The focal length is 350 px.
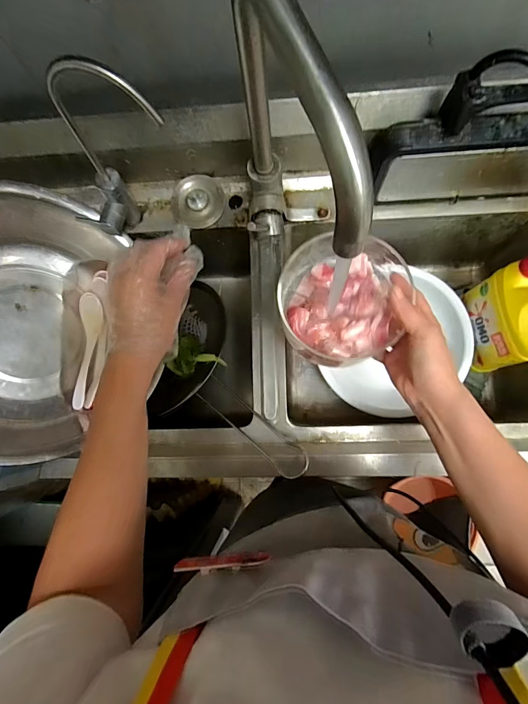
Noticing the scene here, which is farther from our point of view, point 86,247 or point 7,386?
point 86,247

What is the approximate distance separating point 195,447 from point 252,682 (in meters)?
0.347

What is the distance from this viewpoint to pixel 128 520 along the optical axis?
301 mm

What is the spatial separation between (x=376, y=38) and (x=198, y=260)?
44.1 centimetres

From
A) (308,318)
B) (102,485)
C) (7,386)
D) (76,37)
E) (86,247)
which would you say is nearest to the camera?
(102,485)

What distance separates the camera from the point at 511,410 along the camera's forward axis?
629 mm

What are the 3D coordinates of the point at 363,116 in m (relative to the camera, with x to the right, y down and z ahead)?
(0.129, -0.306, 0.451)

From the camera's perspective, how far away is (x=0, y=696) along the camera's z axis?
0.687 feet

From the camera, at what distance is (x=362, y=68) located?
1.714ft

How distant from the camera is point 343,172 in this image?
199 millimetres

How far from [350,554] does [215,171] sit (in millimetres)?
535

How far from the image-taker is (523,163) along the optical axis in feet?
1.504

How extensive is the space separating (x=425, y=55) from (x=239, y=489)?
1.278 m

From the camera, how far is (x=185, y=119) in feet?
1.505

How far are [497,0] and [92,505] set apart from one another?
743 millimetres

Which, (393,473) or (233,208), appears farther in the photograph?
(233,208)

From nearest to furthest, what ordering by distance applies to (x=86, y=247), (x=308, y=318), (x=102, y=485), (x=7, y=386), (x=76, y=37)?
1. (x=102, y=485)
2. (x=308, y=318)
3. (x=76, y=37)
4. (x=7, y=386)
5. (x=86, y=247)

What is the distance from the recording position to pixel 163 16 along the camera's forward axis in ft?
1.475

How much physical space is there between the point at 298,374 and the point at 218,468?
0.265 meters

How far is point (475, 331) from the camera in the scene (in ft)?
1.973

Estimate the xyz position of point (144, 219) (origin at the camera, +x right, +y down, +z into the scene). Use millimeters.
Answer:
(-195, -215, 565)

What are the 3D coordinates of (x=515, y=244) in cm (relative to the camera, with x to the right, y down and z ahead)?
(43.5, -18.6, 59.9)

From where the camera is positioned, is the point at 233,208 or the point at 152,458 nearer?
the point at 152,458
